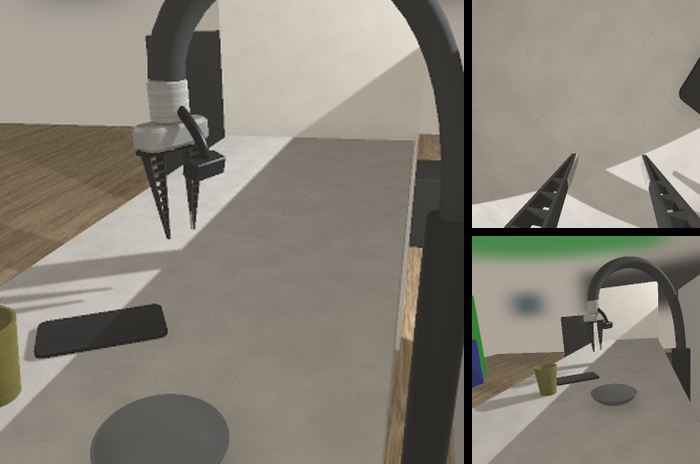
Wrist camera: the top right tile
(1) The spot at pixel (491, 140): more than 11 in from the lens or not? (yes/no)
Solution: no
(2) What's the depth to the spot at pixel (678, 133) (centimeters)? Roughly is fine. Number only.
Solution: 17
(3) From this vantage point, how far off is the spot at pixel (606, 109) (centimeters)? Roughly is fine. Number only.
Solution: 18
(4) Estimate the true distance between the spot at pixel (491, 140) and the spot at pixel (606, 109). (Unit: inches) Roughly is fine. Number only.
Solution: 7
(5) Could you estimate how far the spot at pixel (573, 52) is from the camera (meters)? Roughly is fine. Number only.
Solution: 0.17
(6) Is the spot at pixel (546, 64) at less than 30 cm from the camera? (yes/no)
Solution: yes
